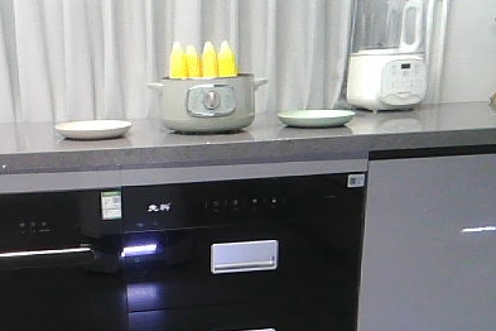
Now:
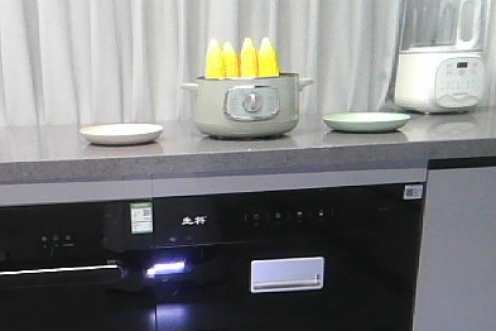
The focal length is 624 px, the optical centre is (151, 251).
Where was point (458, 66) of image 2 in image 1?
[402, 67]
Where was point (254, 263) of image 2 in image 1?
[214, 246]
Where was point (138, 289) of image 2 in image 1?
[112, 270]
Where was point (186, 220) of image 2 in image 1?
[152, 207]
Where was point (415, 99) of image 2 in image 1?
[364, 97]
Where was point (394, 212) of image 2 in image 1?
[339, 199]
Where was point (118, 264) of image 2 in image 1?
[90, 247]
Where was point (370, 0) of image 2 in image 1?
[323, 6]
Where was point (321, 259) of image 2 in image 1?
[275, 242]
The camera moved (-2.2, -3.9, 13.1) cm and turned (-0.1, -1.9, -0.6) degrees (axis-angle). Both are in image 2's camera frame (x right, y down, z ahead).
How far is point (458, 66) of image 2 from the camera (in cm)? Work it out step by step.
Match in image 1: (402, 67)
Lens distortion: small
Corrected for the turn = (402, 67) rotated by (0.1, 1.9, 0.6) degrees = (428, 66)
Disparity in x = 428 - 458 = -30 px
Pixels from centre = 428 - 151 = 277 px
Depth = (focal length * move right - pixels from centre * move ahead) / disparity = (624 * (-2.2) - 277 * 13.1) / (-30) = (-1372.8 - 3628.7) / (-30) = -5001.5 / (-30) = 166.7 cm
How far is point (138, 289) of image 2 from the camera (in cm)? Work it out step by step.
Match in image 1: (112, 270)
Lens distortion: small
Corrected for the turn = (112, 270) rotated by (0.1, 1.9, 0.6) degrees = (133, 269)
Disparity in y = 269 - 289 = -20 px
Pixels from centre = 269 - 251 = 18 px
Depth = (focal length * move down - pixels from centre * move ahead) / disparity = (624 * (-3.9) - 18 * 13.1) / (-20) = (-2433.6 - 235.8) / (-20) = -2669.4 / (-20) = 133.5 cm
